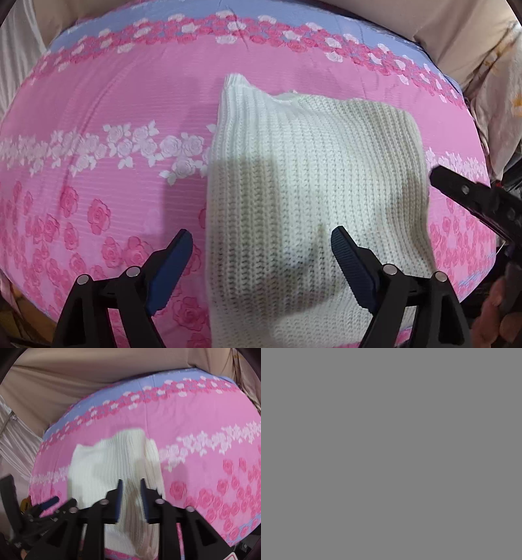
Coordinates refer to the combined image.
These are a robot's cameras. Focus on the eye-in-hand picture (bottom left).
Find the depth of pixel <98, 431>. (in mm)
About 317 millimeters
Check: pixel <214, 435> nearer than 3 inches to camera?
No
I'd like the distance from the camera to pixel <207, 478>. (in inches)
About 6.2 inches
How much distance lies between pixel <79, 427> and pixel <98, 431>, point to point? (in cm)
About 12.9 centimeters
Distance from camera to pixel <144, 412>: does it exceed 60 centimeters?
No
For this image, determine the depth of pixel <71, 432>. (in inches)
About 15.3 inches
